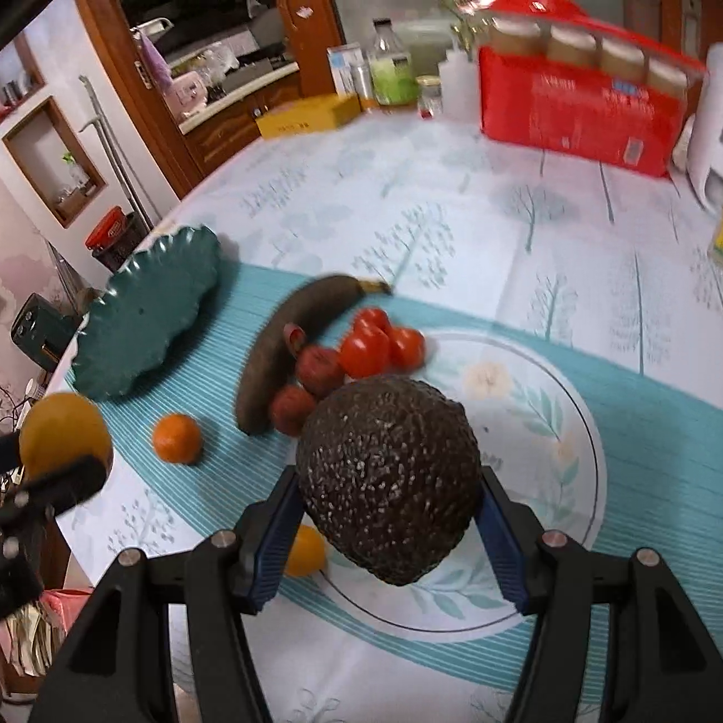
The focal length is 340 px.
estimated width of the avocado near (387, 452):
5.7 cm
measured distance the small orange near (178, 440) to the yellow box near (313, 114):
55.8 cm
